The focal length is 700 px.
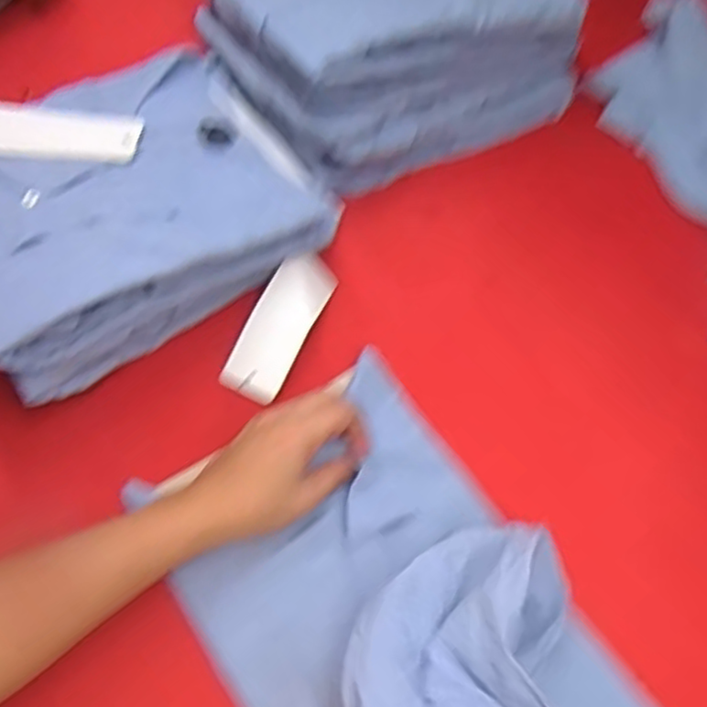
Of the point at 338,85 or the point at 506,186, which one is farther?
the point at 506,186

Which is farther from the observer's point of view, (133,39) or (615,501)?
(133,39)

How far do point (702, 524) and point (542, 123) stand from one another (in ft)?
1.177

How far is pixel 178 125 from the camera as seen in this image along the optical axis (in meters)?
0.546

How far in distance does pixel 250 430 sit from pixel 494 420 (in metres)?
0.212

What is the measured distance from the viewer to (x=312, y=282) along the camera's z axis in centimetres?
53.9

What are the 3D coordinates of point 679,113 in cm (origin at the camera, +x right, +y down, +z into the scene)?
(27.6, -20.3, 64.6)

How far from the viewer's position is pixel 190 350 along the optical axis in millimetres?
525

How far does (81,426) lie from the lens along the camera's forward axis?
0.529 metres

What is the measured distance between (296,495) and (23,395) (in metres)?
0.193

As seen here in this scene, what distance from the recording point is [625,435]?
552 mm

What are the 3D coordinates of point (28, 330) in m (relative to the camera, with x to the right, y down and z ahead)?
(-0.203, -0.014, 0.422)

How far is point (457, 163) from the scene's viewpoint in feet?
2.021

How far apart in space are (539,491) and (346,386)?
0.581ft

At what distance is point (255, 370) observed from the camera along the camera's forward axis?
0.510 m

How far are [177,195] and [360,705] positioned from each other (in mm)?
355

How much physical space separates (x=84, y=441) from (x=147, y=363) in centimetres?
8.2

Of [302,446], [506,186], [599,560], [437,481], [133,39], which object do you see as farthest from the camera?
[133,39]

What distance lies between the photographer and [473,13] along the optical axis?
0.545m

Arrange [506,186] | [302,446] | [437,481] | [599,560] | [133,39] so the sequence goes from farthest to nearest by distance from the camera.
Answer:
1. [133,39]
2. [506,186]
3. [599,560]
4. [437,481]
5. [302,446]

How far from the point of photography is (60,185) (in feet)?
1.598

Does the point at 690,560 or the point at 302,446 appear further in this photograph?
the point at 690,560

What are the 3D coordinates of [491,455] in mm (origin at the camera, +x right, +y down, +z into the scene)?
(106, 82, 558)
